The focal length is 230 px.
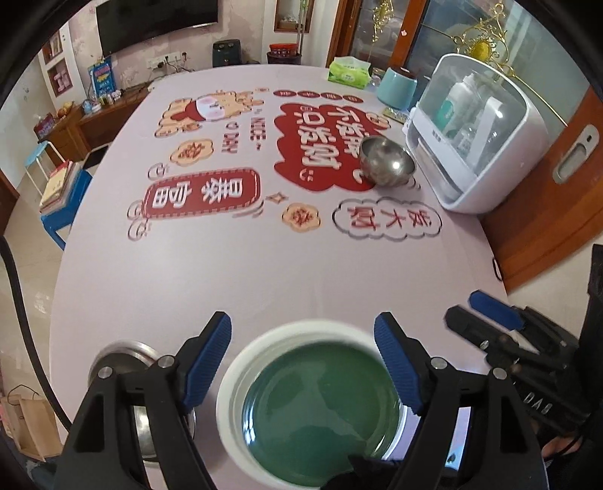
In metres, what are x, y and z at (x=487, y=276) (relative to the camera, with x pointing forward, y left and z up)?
(0.349, -0.373, -0.043)

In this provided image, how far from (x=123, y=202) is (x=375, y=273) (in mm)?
454

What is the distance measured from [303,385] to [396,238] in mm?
263

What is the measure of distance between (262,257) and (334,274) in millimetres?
102

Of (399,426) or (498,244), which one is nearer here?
(399,426)

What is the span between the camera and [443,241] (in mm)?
369

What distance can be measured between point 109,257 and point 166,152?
9.63 inches

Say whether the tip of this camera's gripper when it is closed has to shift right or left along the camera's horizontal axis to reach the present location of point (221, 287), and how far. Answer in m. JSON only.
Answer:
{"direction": "left", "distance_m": 0.103}

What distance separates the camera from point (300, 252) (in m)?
0.326

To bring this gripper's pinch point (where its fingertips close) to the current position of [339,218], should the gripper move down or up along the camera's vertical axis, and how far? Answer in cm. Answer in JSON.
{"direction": "up", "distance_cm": 9.4}

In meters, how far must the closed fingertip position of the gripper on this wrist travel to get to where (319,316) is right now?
0.167

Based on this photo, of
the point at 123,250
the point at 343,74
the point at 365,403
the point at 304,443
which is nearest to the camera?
the point at 304,443

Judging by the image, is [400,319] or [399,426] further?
[400,319]

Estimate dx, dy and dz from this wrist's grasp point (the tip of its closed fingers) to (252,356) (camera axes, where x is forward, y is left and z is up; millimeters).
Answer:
(111, 53, -79)

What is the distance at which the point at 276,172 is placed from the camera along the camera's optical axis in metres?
0.388

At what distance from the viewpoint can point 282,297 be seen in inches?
11.65

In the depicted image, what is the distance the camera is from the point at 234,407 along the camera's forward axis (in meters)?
0.212

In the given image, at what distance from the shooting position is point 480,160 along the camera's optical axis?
0.922ft

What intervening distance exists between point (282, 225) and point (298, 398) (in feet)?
0.778

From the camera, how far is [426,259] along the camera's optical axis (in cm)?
34.7

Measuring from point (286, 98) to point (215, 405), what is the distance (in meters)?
0.672

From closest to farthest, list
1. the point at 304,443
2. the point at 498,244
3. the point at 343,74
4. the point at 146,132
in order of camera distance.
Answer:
the point at 304,443
the point at 498,244
the point at 146,132
the point at 343,74

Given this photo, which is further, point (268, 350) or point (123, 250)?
point (123, 250)

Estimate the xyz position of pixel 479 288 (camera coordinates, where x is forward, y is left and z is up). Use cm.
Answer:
(33.6, -33.4, -6.2)

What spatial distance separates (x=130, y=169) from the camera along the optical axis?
0.366 meters

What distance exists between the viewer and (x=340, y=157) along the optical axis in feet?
1.401

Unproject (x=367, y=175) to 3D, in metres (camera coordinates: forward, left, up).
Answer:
(0.384, -0.119, 0.141)
